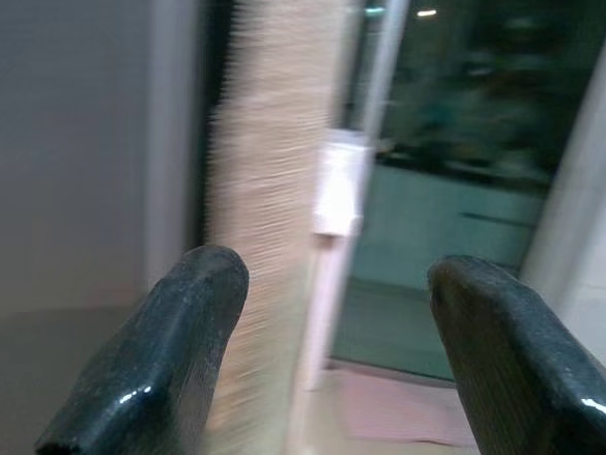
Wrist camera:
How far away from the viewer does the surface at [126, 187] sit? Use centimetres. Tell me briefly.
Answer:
That's 12.8 cm.
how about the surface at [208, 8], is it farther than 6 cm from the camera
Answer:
Yes
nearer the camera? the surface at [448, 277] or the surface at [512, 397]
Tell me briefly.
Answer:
The surface at [512, 397] is closest.
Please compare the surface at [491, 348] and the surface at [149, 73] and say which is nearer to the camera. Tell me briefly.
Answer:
The surface at [491, 348].
